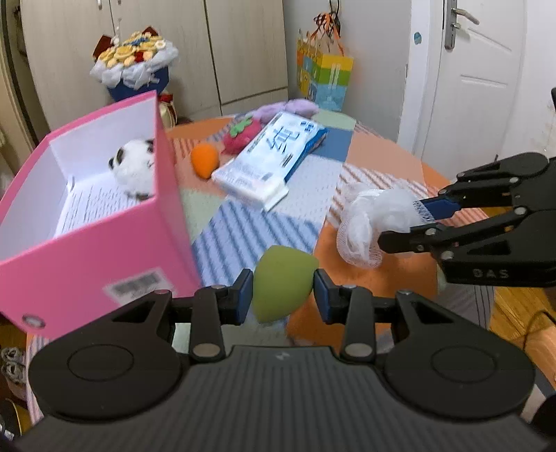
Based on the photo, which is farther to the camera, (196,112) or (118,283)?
(196,112)

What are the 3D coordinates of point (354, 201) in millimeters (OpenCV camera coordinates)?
(59, -10, 203)

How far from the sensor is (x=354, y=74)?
28.66 inches

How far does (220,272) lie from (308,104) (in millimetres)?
285

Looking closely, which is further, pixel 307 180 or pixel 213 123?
pixel 213 123

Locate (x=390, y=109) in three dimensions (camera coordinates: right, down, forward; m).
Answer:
(0.320, -0.306, 0.670)

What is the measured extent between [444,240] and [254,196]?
0.195 metres

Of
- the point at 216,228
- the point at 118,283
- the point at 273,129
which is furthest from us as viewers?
the point at 273,129

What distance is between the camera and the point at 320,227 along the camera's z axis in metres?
0.260

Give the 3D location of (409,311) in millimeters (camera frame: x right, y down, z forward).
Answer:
(44, 33, 76)

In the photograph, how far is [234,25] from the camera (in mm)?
811

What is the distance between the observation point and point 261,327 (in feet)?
0.606

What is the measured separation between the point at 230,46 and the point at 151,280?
1.002m

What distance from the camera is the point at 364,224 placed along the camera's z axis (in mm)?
188

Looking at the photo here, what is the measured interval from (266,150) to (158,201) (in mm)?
217

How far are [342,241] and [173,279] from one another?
0.434 ft

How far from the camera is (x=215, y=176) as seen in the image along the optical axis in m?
0.302

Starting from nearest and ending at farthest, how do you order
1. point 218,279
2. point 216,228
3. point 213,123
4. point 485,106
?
point 218,279 < point 216,228 < point 213,123 < point 485,106

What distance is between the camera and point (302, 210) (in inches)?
11.00

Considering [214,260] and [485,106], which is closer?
[214,260]

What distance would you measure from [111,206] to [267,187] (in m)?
0.214

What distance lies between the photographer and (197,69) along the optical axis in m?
0.851

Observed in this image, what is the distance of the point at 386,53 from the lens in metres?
0.581
